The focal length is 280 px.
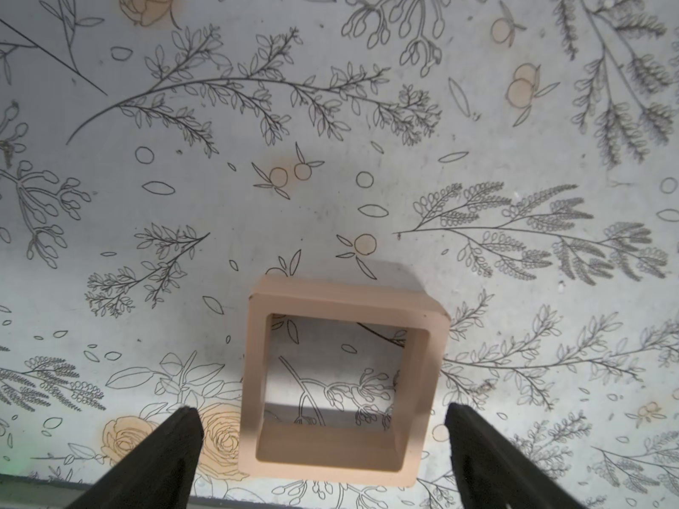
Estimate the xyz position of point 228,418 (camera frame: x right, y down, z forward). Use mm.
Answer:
(-49, 68, 121)

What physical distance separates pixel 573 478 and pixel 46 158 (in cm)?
26.0

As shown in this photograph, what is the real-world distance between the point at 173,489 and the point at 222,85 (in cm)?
11.9

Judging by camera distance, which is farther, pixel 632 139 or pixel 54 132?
pixel 632 139

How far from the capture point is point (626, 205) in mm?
119

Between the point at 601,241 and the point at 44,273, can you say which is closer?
the point at 44,273

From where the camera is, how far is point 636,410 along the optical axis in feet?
0.463

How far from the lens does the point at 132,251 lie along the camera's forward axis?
10.3 centimetres

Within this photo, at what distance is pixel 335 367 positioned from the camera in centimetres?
12.1

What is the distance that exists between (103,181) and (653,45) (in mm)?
198

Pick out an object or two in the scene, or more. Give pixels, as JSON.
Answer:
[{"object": "pale pinkish-tan brooch box", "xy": [342, 304]}]

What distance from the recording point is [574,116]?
0.361 feet

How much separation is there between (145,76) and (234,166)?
3.9cm

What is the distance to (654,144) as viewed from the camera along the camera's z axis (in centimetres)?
11.5

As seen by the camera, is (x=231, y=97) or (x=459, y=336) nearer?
(x=231, y=97)

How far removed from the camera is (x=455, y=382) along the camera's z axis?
0.422 ft

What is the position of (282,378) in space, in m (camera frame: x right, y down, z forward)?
(-0.025, 0.050, 0.120)

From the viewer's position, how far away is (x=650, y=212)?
4.76 inches
